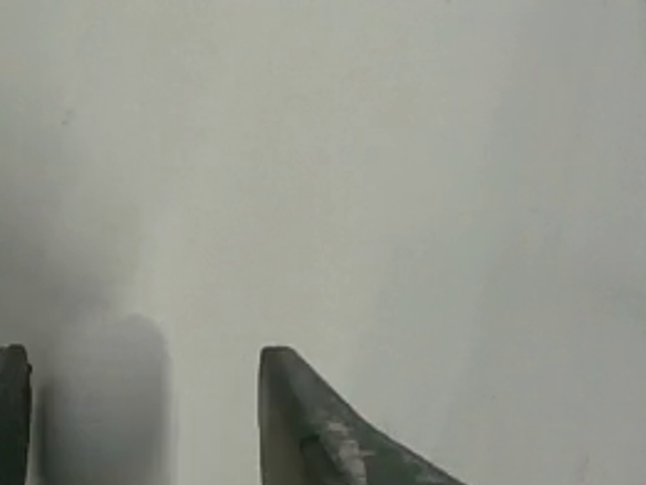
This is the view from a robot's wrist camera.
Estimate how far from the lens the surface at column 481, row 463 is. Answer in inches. 15.1 inches or so.
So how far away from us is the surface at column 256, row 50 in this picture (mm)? Depth: 219 millimeters.
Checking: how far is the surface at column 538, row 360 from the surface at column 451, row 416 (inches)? Estimated: 3.8 inches.
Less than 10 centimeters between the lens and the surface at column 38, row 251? No.
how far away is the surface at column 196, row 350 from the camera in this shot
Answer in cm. Depth: 21.0 centimeters.
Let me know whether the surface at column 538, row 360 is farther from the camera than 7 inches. Yes.
